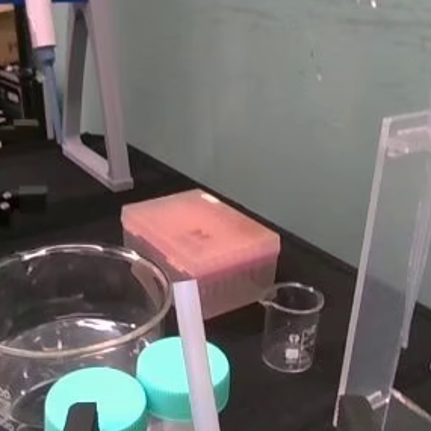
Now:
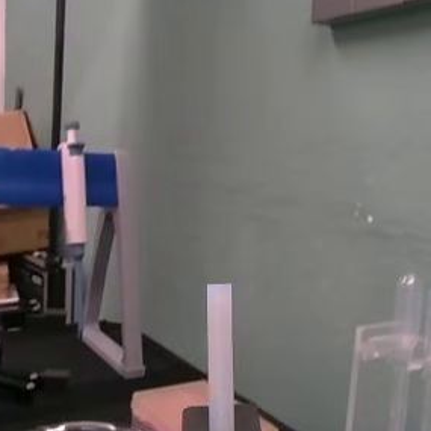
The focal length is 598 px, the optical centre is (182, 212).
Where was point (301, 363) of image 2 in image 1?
[294, 166]
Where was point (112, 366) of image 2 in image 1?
[98, 180]
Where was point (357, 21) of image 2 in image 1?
out of view
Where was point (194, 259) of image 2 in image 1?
[177, 63]
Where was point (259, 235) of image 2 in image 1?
[248, 31]
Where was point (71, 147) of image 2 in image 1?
out of view
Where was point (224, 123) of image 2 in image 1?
out of view
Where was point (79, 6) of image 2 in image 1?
out of view
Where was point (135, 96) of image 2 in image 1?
out of view
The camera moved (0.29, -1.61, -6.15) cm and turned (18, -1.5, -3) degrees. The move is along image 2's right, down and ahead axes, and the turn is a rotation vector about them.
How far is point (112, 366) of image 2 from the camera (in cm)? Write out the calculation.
Same point in image 1: (98, 180)
Lens distortion: small
Corrected for the turn = (98, 180) rotated by (-18, 1.5, 3) degrees = (108, 367)
Parallax in x = 108 - 112 = -4 px, too small to triangulate
Depth by eye ≈ 76.4 cm
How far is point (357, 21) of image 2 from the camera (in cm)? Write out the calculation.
Same point in image 1: out of view, so can't triangulate
Depth by eye ≈ 89.6 cm
